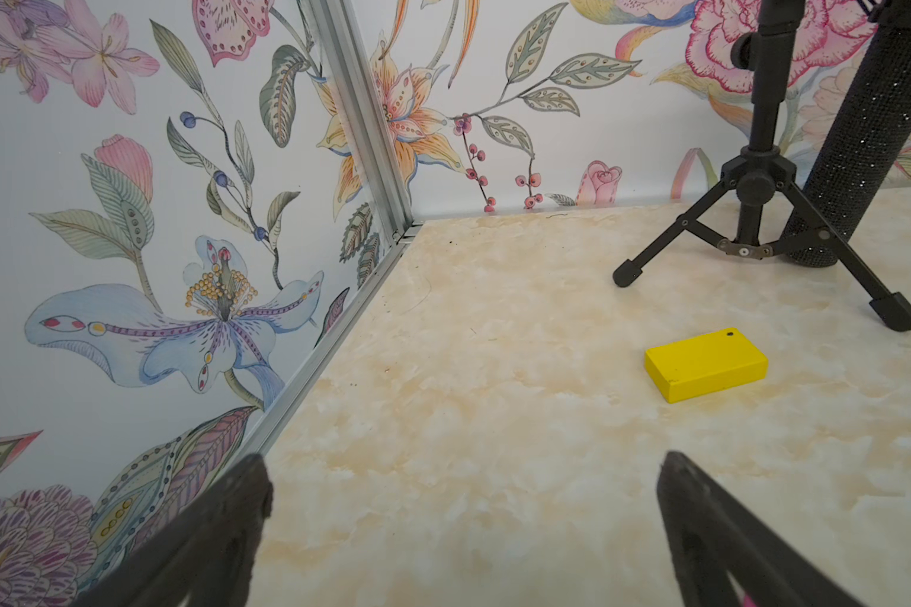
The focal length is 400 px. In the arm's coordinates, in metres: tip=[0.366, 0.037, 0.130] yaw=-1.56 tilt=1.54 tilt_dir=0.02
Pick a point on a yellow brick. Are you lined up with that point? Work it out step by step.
Yellow brick: pixel (707, 363)
Spot straight below the gripper: below the picture
Gap right in the picture ≈ 0.126 m
Gap up in the picture ≈ 0.121 m
Picture right, in the arm's axes = (cos(yaw), sin(yaw)) = (cos(-1.56), sin(-1.56)) = (0.011, -1.000)
Picture up, in the arm's axes = (-sin(yaw), cos(yaw)) = (1.000, 0.011)
Move = gap right × picture right + gap up × picture up = 0.126 × (0.011, -1.000) + 0.121 × (1.000, 0.011) = (0.122, -0.125) m
Goal = tip + move = (0.366, 0.037) + (0.122, -0.125) = (0.488, -0.088) m
Length of the move = √(0.122² + (-0.125)²) = 0.175 m
Lined up (within 0.02 m)? 0.175 ≥ 0.02, so no
